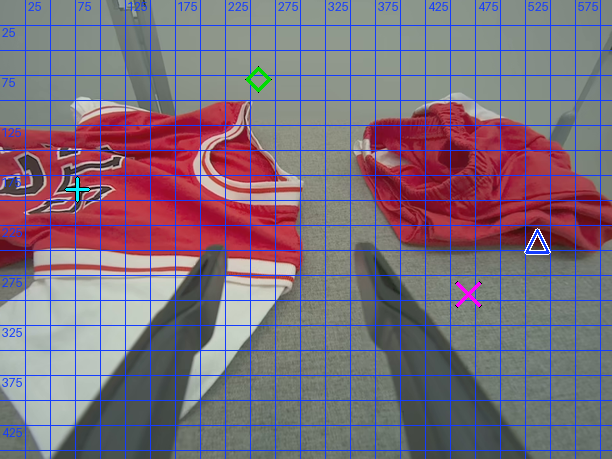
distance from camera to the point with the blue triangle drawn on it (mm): 240
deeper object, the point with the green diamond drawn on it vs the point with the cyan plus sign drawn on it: point with the green diamond drawn on it
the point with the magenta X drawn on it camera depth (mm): 206
